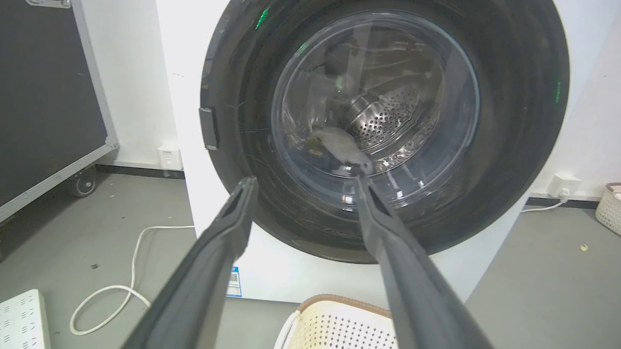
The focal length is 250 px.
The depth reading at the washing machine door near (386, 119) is 402 millimetres.
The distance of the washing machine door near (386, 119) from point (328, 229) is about 209 millimetres.
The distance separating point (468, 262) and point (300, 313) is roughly 355 millimetres.
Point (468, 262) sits 503 millimetres from the camera.
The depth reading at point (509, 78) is 294 millimetres.
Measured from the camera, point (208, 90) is 334 millimetres away.
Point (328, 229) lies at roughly 425 millimetres from the camera.
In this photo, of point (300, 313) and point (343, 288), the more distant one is point (343, 288).
